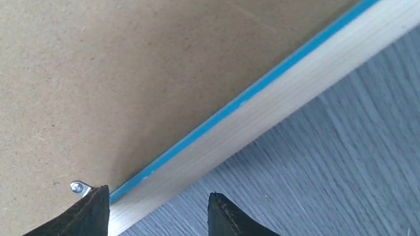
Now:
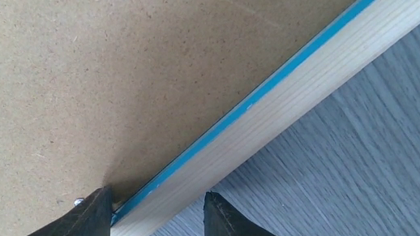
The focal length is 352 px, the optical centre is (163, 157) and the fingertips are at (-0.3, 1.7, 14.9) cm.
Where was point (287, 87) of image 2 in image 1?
[277, 88]
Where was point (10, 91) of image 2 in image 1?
[16, 74]
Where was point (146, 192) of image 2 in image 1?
[140, 178]
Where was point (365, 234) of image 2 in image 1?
[338, 226]
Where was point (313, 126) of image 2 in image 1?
[298, 123]
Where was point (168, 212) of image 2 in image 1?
[159, 198]
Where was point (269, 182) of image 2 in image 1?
[254, 173]
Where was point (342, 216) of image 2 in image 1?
[319, 209]
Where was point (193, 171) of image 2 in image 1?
[186, 160]
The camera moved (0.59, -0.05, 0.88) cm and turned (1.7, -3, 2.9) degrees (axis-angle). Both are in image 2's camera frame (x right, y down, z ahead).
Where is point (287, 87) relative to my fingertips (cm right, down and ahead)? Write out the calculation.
In image 1: (277, 88)
Lens distortion: small
With the camera's turn undone = (277, 88) rotated by (-1.7, 3, -2.9) degrees = (294, 91)
Shift in x = 294 - 287 = 7 px, too small to triangulate
Estimated depth: about 11.3 cm
Right of the camera = (x - centre x) * depth / focal length = (287 - 163) * 11.3 / 352 = 4.0 cm
Down from the camera = (y - centre y) * depth / focal length = (87 - 157) * 11.3 / 352 = -2.2 cm
Offset = (right, down, depth) - fingertips = (4.0, -2.2, 11.3) - (-0.3, 1.7, 14.9) = (4.3, -3.9, -3.6) cm
Between the fingers? no
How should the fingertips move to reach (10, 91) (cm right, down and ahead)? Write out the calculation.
In image 1: (16, 74)
Lens distortion: small
With the camera's turn undone = (16, 74) rotated by (-1.7, 3, -2.9) degrees = (34, 93)
Shift in x = 34 - 10 = 24 px
Pixels from centre = 34 - 163 = -129 px
Depth = (focal length * move right - pixels from centre * move ahead) / shift = (352 * 0.59 - (-129) * 0.88) / 24 = (207.68 - (-113.52)) / 24 = 321.2 / 24 = 13.4 cm
Right of the camera = (x - centre x) * depth / focal length = (10 - 163) * 13.4 / 352 = -5.8 cm
Down from the camera = (y - centre y) * depth / focal length = (91 - 157) * 13.4 / 352 = -2.5 cm
Offset = (right, down, depth) - fingertips = (-5.8, -2.5, 13.4) - (-0.3, 1.7, 14.9) = (-5.5, -4.2, -1.5) cm
Between the fingers? no
